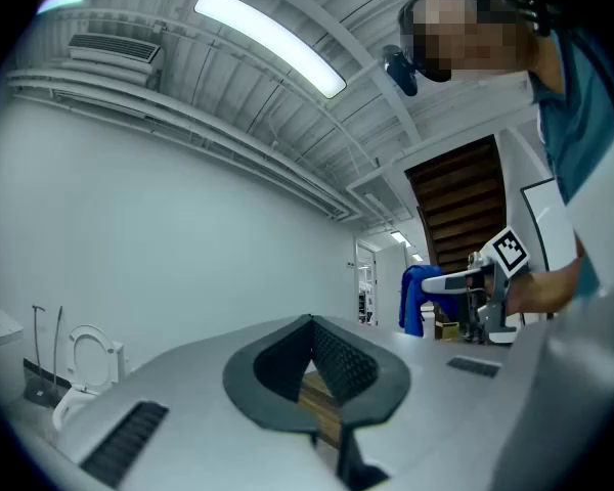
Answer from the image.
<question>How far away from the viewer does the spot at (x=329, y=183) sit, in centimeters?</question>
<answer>222.4</answer>
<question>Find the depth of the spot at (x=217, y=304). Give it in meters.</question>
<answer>1.267</answer>
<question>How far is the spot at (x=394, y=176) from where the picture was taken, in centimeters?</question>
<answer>180.6</answer>
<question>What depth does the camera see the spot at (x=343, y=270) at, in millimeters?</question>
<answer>2625</answer>
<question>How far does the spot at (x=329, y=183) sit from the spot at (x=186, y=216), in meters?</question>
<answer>1.889</answer>
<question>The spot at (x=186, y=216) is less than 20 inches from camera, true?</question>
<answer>No.</answer>
